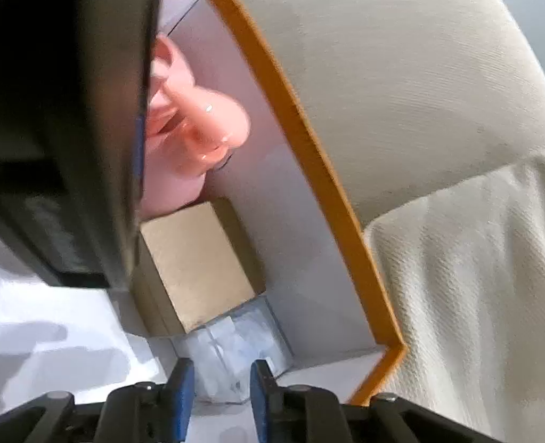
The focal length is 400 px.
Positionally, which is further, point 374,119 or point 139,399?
point 374,119

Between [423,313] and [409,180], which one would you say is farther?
[409,180]

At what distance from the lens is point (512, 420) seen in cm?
18.4

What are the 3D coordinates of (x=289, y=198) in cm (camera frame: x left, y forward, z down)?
(-0.9, 20.0, -1.2)

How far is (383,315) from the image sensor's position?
7.46 inches

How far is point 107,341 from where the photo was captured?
0.198 metres

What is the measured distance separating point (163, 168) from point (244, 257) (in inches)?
2.66

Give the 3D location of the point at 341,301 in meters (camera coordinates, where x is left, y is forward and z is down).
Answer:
(-0.036, 0.200, 0.041)

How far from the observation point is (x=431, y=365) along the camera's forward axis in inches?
8.12

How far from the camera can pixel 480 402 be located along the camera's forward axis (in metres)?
0.195

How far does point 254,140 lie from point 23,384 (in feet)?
0.567

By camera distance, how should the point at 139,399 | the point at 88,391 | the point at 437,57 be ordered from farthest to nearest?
the point at 437,57 → the point at 88,391 → the point at 139,399

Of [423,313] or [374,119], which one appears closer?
[423,313]

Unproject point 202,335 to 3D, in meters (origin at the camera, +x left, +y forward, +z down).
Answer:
(0.036, 0.197, 0.059)

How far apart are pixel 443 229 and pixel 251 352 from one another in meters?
0.132

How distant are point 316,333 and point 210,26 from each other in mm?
178

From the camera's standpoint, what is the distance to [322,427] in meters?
0.074

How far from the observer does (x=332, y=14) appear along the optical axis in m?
0.304

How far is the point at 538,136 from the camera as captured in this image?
26.3 cm

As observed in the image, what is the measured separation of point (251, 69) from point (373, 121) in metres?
0.150

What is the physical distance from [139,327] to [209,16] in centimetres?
17.9

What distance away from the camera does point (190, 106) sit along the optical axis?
0.168m

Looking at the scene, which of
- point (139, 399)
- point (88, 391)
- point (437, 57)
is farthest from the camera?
point (437, 57)
